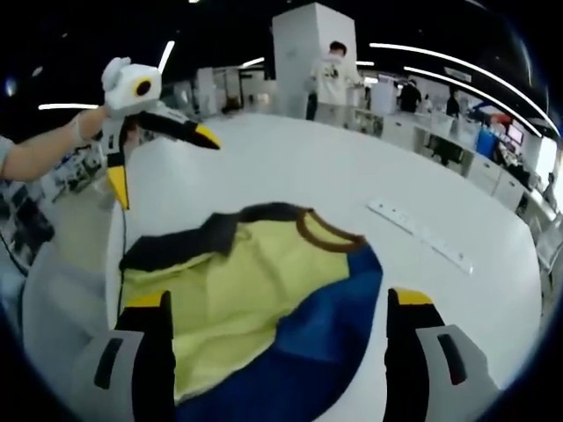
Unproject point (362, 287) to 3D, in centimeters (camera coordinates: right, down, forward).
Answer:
(11.8, 10.7, 22.7)

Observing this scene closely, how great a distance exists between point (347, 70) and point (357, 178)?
2.073 m

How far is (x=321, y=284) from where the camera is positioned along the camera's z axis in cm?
24.7

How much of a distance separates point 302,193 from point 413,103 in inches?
168.47

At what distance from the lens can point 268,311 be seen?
20.9 cm

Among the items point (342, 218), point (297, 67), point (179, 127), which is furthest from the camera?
point (297, 67)

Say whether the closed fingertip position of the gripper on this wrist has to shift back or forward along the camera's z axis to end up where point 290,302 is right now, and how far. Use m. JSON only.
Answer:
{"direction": "forward", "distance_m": 0.095}

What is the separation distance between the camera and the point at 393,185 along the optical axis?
45.9cm

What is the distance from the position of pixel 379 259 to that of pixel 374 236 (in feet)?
0.180

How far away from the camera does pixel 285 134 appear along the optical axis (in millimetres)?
903

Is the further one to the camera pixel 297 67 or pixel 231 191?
pixel 297 67

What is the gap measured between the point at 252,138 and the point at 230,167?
1.148 ft

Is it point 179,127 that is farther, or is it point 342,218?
point 342,218

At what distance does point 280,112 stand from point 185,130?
3226 mm

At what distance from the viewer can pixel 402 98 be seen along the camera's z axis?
279.7 centimetres

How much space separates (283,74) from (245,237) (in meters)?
3.240

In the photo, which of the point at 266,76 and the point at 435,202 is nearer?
the point at 435,202

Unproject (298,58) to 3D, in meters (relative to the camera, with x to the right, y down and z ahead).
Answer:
(0.313, -2.375, 2.172)

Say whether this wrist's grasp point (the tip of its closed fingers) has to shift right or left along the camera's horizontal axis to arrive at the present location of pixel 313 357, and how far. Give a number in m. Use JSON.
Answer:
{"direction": "right", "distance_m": 0.026}

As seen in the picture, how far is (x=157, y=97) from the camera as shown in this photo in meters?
0.184

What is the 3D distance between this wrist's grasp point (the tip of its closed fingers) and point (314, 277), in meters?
0.143

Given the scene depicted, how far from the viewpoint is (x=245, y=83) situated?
5322mm

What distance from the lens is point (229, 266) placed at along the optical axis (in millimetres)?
274

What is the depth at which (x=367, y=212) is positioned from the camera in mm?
374

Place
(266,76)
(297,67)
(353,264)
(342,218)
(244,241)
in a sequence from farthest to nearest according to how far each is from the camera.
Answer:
(266,76) > (297,67) > (342,218) > (244,241) > (353,264)

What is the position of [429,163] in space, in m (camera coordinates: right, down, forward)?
(0.664, -0.208, 0.603)

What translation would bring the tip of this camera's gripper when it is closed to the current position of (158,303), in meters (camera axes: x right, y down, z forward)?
(-0.075, -0.006, -0.052)
